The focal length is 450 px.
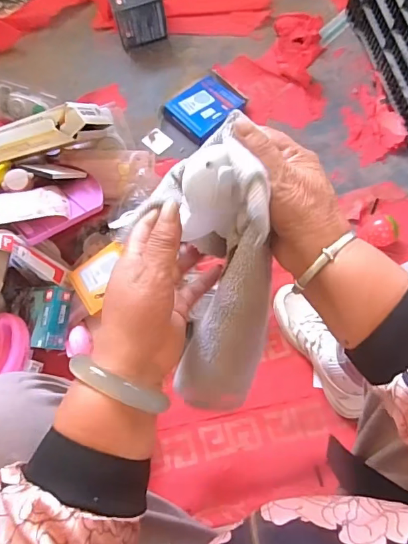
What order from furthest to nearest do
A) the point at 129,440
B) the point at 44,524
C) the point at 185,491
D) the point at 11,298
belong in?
the point at 11,298
the point at 185,491
the point at 129,440
the point at 44,524

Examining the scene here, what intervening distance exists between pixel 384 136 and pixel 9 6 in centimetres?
94.5

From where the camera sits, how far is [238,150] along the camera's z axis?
314 mm

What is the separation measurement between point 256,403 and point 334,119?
638 millimetres

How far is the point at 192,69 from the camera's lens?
101.5 centimetres

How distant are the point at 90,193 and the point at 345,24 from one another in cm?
74.5

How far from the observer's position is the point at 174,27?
1.060 m

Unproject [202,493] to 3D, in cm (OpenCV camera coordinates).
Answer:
(-0.2, 35.5, 73.6)

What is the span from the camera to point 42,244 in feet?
2.527

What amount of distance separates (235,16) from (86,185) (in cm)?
60.8

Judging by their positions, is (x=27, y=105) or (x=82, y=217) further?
(x=27, y=105)

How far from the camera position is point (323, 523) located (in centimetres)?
28.1

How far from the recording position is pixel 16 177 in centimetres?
76.9

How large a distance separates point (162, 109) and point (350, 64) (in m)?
0.459

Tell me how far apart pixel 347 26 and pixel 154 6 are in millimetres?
459

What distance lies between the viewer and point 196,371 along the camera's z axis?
37.6 centimetres

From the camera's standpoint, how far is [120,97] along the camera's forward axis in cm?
99.6

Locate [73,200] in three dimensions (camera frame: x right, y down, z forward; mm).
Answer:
(-233, -128, 794)

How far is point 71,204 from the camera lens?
78.8 centimetres

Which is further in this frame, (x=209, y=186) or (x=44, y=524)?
(x=209, y=186)

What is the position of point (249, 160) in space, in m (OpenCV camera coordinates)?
(0.031, -0.078, 0.309)

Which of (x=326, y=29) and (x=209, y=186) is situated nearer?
(x=209, y=186)

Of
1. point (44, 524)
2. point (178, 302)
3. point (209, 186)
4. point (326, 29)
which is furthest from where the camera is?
point (326, 29)
